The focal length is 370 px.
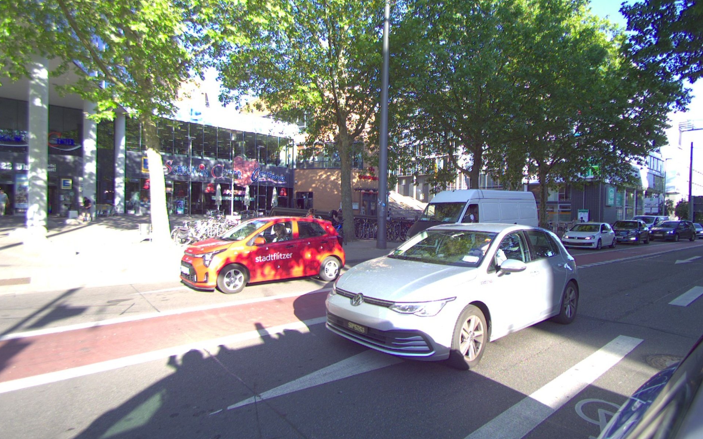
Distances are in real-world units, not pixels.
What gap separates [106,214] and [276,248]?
3050 cm

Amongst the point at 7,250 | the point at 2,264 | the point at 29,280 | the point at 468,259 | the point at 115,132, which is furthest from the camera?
the point at 115,132

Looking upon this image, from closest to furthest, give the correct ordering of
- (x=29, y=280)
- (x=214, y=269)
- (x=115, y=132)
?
1. (x=214, y=269)
2. (x=29, y=280)
3. (x=115, y=132)

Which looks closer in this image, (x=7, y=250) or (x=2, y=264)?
(x=2, y=264)

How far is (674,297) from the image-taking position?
7058mm

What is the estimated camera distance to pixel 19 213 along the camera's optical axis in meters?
27.4

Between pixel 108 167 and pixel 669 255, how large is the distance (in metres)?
41.2

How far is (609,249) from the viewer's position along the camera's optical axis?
60.1 ft

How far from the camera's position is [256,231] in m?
7.49

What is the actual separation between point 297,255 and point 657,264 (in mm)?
12178

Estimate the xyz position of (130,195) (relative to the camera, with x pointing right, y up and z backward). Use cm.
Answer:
(-2184, 234, -3583)

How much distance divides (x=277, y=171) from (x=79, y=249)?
33.2 meters

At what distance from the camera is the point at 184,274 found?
765 cm

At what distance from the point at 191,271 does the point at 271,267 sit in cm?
154

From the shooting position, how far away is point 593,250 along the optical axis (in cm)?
1754

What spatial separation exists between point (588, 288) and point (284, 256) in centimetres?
655

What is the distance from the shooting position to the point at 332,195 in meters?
45.0

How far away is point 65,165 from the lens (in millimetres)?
28289

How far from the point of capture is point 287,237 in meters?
8.20

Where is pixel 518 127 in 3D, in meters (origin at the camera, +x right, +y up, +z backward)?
(10.47, 5.57, -23.13)

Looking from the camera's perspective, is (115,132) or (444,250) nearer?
(444,250)

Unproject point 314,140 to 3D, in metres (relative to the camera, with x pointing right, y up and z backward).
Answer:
(-2.74, 5.67, -27.03)

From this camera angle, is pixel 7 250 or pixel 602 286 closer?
pixel 602 286
